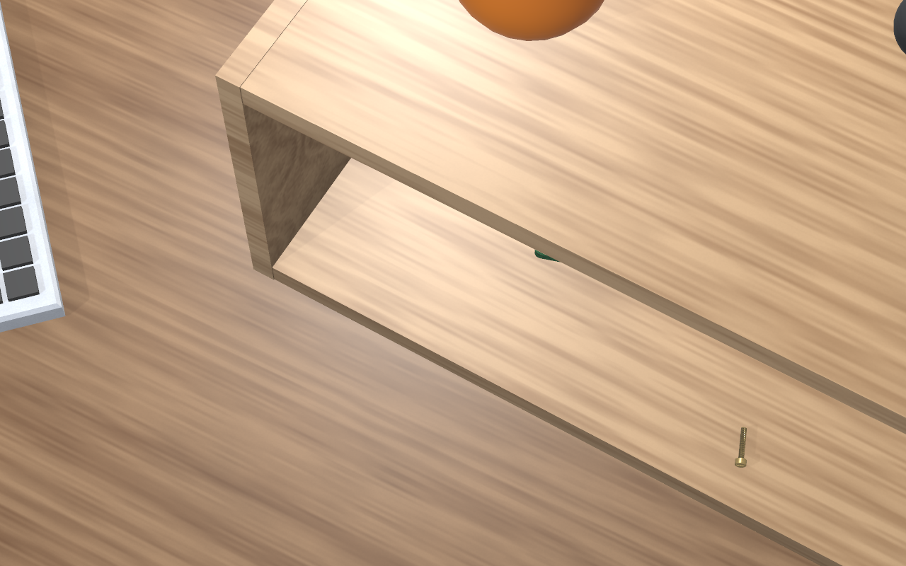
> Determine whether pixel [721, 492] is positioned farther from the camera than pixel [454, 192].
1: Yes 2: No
1
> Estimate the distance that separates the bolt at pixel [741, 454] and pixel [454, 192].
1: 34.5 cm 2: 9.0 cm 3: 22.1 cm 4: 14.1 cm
3
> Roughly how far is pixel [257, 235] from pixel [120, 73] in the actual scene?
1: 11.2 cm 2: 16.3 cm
2
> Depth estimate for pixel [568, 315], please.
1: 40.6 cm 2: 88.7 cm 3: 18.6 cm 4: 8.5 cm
2
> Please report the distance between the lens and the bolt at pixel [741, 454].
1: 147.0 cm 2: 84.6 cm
2
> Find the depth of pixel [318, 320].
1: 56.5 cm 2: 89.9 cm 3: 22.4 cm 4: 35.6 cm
2
